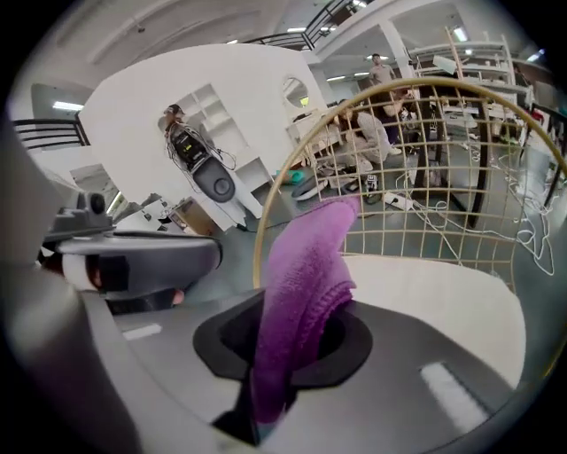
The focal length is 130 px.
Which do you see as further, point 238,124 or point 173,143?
point 238,124

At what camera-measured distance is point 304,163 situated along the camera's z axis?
226.3 centimetres

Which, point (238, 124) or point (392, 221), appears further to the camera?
point (238, 124)

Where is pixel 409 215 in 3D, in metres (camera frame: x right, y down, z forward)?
(0.784, -0.056, 0.672)

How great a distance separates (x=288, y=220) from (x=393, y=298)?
113.0cm

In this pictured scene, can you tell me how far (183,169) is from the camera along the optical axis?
0.95m

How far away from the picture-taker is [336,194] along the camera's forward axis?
1.22 m

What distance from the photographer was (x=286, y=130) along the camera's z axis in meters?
1.93

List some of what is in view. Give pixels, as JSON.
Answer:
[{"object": "cloth", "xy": [306, 293]}, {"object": "seat", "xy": [434, 297]}]

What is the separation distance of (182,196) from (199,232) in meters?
0.70

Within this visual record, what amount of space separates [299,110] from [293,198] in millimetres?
1614

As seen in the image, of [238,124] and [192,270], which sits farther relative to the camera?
[238,124]

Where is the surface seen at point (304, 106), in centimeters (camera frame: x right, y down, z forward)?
(29.1, -193.8, 176.7)

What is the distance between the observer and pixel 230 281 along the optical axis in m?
1.05

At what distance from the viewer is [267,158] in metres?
2.02

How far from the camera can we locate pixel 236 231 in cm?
159.2

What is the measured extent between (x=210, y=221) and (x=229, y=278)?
4.262 feet

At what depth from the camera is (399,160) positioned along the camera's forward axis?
3.653ft
